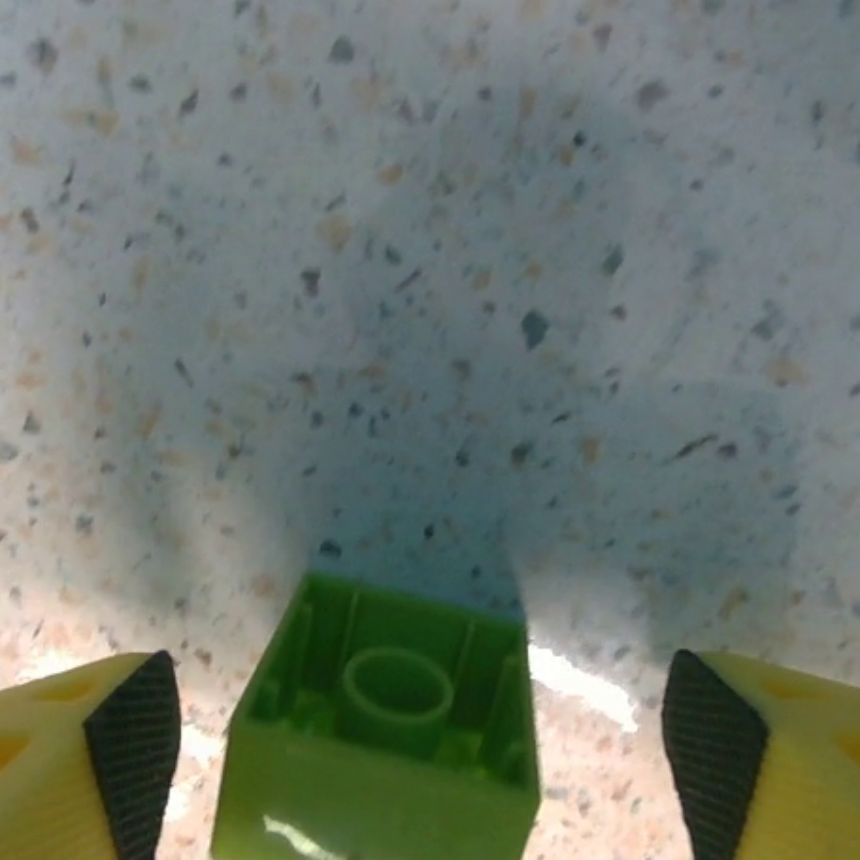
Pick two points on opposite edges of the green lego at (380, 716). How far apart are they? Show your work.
Actual size ~ 3.2 cm
Endpoints: (232, 716), (532, 716)
Size in pixels = 532 - 232 = 300 px
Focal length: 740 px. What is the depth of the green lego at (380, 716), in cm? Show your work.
Distance from the camera = focal length * actual size / size in pixels = 740 * 3.2 / 300 = 7.9 cm
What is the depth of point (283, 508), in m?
0.10
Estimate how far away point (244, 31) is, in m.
0.08
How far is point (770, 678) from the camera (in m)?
0.08
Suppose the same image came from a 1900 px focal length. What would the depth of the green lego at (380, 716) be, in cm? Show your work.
Distance from the camera = focal length * actual size / size in pixels = 1900 * 3.2 / 300 = 20.3 cm
